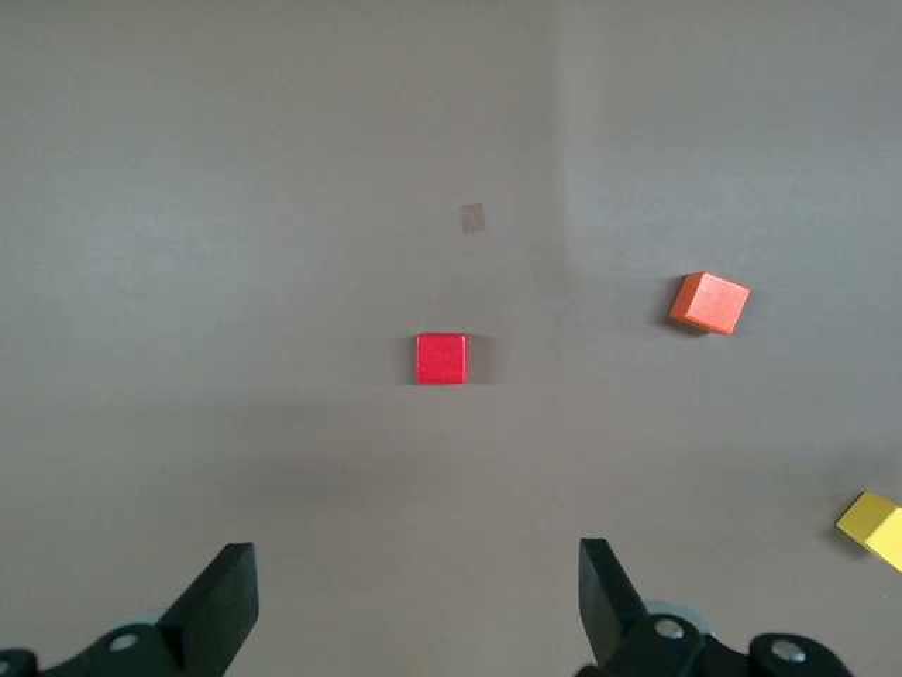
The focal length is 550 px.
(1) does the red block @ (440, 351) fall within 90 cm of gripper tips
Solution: Yes
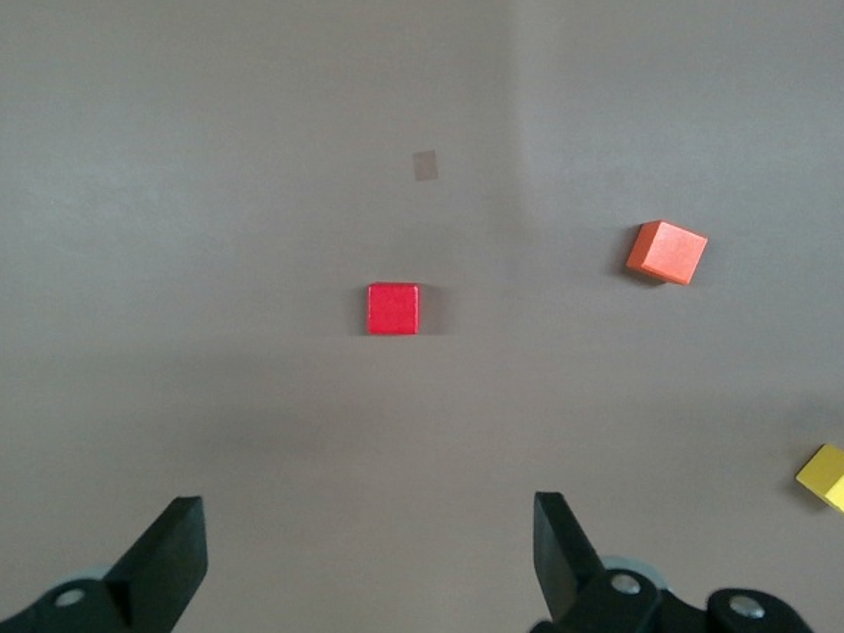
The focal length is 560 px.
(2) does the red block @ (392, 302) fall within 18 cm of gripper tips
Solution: No
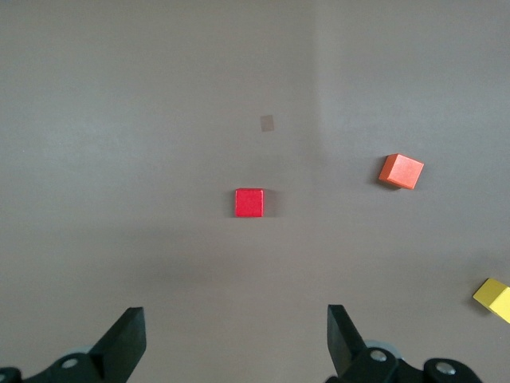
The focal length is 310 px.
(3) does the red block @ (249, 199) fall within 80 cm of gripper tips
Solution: Yes
